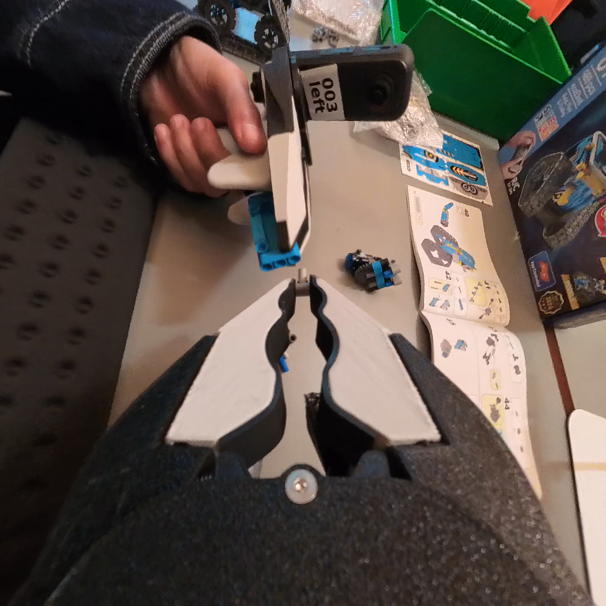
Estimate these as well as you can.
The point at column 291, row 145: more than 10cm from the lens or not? yes
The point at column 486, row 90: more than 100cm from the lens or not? no
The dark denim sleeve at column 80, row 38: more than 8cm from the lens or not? yes
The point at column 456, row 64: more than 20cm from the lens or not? yes
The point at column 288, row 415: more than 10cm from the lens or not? yes
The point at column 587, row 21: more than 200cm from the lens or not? no
